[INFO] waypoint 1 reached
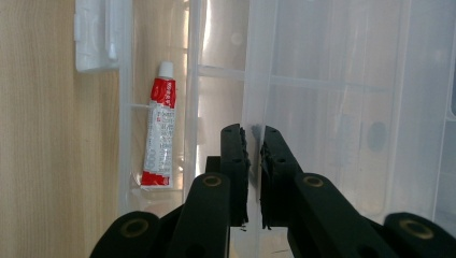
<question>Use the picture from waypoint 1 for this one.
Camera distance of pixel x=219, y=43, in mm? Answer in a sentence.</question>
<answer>Its depth is about 264 mm.</answer>
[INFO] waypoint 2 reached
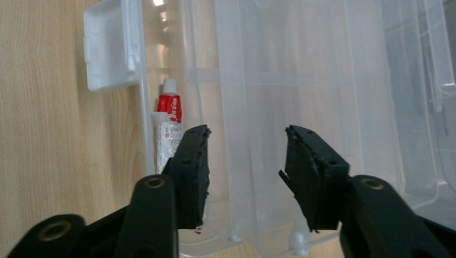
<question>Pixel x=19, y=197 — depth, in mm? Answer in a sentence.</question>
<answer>It's 194 mm away.</answer>
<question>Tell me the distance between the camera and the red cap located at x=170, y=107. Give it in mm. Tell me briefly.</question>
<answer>About 238 mm from the camera.</answer>
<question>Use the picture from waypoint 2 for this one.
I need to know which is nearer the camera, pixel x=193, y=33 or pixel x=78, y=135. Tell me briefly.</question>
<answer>Should be pixel x=78, y=135.</answer>
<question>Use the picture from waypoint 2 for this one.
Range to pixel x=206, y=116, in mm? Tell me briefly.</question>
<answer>Somewhere near 280 mm.</answer>
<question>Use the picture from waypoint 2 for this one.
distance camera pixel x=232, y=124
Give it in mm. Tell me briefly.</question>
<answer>Depth: 280 mm.</answer>
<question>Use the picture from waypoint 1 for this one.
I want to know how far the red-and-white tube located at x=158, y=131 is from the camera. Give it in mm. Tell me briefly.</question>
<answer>Estimated at 238 mm.</answer>
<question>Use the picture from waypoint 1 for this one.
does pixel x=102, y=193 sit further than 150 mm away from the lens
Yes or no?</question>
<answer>yes</answer>
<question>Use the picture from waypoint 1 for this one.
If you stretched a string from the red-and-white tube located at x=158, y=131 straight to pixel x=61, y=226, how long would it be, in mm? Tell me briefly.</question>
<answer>Close to 129 mm.</answer>
